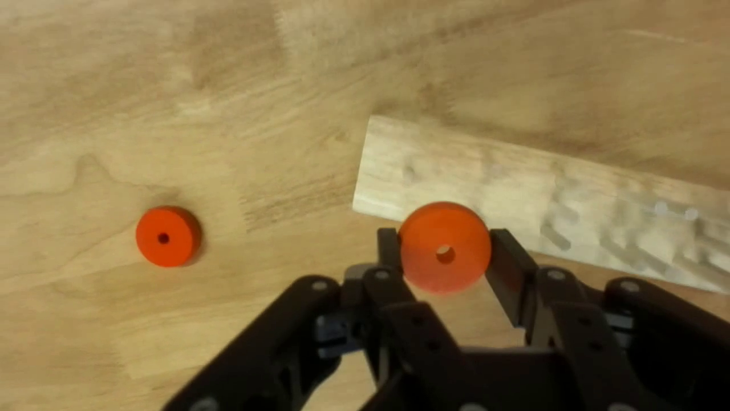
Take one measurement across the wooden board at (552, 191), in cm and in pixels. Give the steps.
True size ≈ 5.5 cm
Opposite edges: (539, 252), (560, 154)
Apparent size = √((560 - 539)² + (252 - 154)²) = 100 px
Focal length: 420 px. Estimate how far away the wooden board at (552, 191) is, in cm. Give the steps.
Distance from the camera = focal length · true size / apparent size = 420 · 5.5 / 100 = 23.1 cm
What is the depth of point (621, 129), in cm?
22.8
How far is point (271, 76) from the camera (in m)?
0.236
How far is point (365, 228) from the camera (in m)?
0.250
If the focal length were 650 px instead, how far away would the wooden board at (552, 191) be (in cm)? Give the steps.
Distance from the camera = focal length · true size / apparent size = 650 · 5.5 / 100 = 35.8 cm
